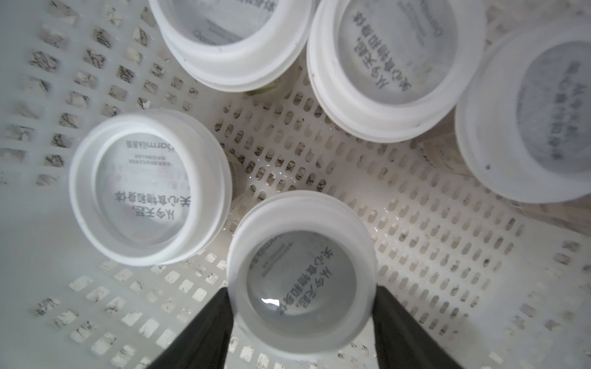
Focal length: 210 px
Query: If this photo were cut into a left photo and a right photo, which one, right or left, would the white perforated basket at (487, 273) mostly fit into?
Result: right
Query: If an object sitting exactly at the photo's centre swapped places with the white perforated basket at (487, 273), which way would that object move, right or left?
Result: right
